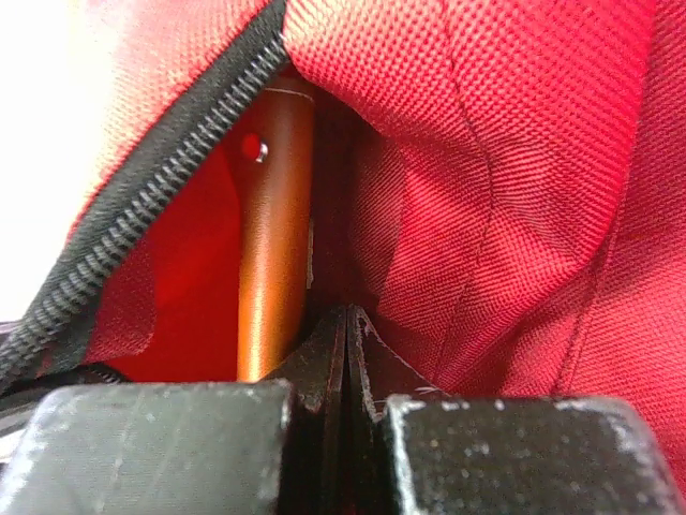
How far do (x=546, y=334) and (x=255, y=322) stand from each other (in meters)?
0.079

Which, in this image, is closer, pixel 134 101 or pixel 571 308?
pixel 134 101

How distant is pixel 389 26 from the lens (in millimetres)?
59

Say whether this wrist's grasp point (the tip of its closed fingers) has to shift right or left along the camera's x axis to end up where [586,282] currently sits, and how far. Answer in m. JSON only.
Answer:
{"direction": "right", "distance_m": 0.062}

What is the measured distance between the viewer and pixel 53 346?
64 millimetres

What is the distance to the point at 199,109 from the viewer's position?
0.060m

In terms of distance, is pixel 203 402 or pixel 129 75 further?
pixel 129 75

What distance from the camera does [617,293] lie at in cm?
10.5

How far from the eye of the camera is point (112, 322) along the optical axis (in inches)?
2.78

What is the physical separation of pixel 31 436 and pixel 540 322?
4.47 inches

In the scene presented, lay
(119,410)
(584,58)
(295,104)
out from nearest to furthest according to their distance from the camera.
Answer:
(119,410) → (584,58) → (295,104)

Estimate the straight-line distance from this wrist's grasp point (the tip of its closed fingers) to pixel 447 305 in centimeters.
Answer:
4.5

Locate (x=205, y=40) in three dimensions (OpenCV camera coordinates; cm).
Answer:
(-2.1, -3.2, 6.0)

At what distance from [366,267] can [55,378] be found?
0.085 metres

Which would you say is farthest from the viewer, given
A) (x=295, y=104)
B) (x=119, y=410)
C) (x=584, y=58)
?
(x=295, y=104)

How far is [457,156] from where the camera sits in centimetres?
8.2

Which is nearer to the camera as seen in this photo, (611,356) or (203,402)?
(203,402)

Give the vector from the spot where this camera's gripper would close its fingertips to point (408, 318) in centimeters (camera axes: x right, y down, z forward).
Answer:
(1.8, -0.2, -2.5)

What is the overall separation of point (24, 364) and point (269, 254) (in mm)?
53

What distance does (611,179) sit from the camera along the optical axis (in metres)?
0.076

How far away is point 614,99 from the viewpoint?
0.214ft

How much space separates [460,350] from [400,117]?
73 mm

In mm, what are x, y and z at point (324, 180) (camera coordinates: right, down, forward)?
(-8, -25, 126)

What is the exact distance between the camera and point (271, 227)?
0.102 m

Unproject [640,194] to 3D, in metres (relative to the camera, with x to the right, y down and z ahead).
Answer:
(0.067, -0.016, 0.096)

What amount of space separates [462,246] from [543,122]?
1.69 inches
